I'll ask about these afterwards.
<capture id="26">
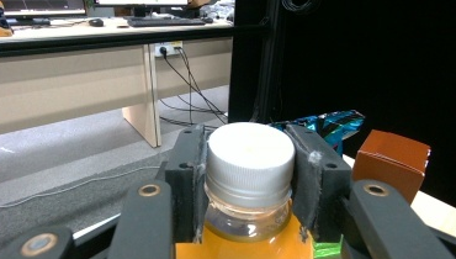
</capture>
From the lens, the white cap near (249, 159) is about 8.0 centimeters away.
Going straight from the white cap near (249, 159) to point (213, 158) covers 1.1 centimeters.
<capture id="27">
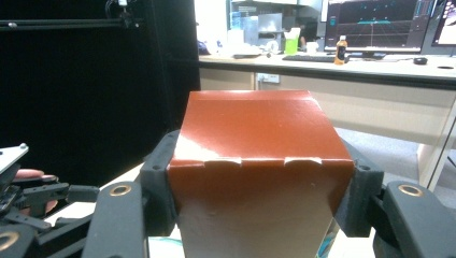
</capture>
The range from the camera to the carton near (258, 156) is 7.0 centimeters.
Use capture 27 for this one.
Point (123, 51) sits 134.5 centimeters from the camera.
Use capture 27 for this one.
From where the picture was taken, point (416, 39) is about 143.4 centimeters away.
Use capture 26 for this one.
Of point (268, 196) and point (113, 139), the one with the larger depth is point (113, 139).
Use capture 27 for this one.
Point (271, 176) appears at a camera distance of 7.1 centimeters.
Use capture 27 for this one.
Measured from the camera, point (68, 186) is 32.8 centimeters away.
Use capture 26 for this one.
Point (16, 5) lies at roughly 128.9 centimeters from the camera.
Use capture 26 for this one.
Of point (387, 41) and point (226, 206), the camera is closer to point (226, 206).
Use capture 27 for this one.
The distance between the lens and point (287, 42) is 184.1 centimeters.
